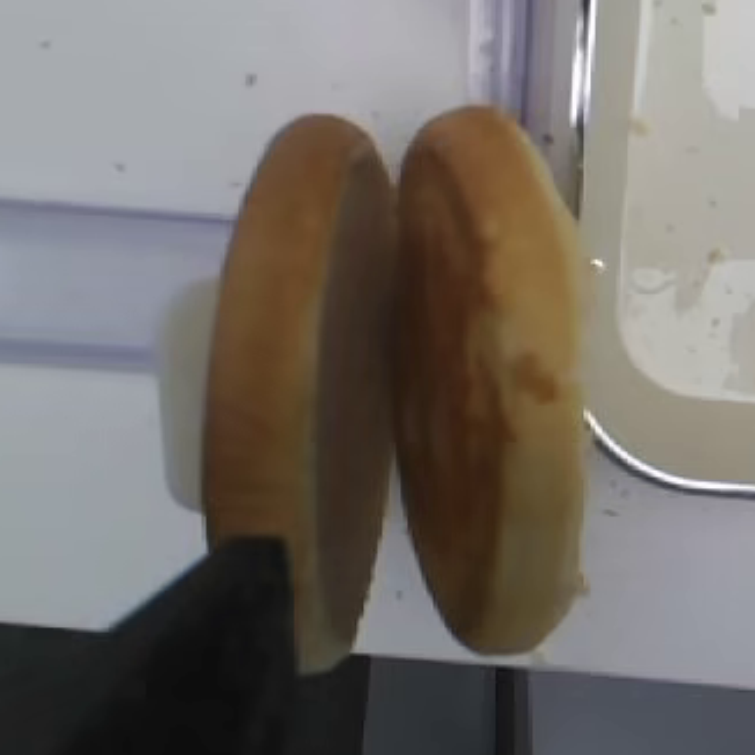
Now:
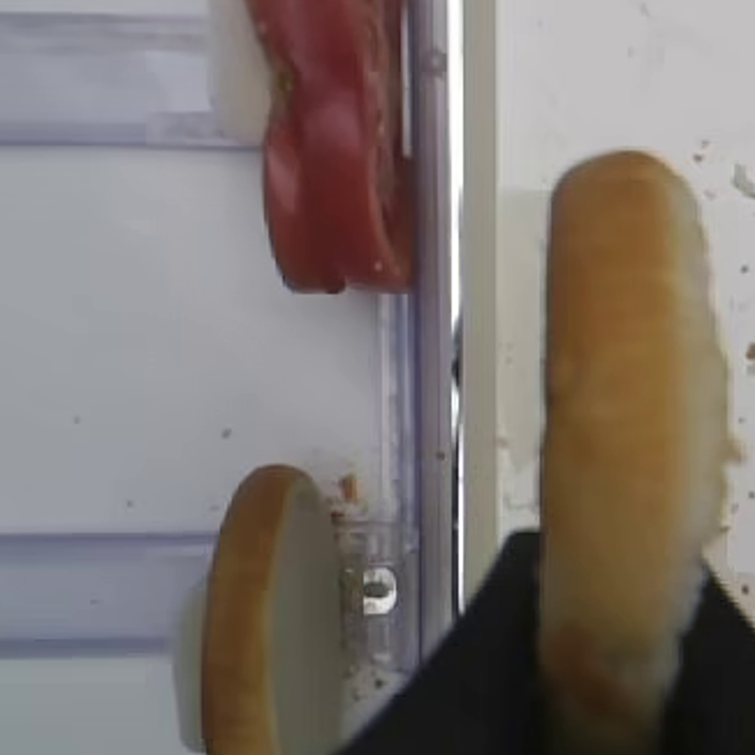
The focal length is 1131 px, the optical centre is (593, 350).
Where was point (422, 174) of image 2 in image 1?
out of view
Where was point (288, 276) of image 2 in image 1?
out of view
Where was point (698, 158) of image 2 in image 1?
out of view
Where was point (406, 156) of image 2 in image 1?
out of view
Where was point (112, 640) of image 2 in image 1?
[101, 350]
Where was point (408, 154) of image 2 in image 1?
out of view
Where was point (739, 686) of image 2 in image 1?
on the gripper
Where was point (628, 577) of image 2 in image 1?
moved
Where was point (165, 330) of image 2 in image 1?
out of view
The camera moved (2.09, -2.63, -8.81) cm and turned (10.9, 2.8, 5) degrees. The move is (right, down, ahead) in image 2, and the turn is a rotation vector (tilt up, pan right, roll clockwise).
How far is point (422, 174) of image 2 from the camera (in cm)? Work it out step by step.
In image 1: out of view, so can't triangulate
Depth by eye ≈ 28.7 cm
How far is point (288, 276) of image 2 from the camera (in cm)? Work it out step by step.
In image 1: out of view, so can't triangulate
Depth by eye ≈ 25.6 cm
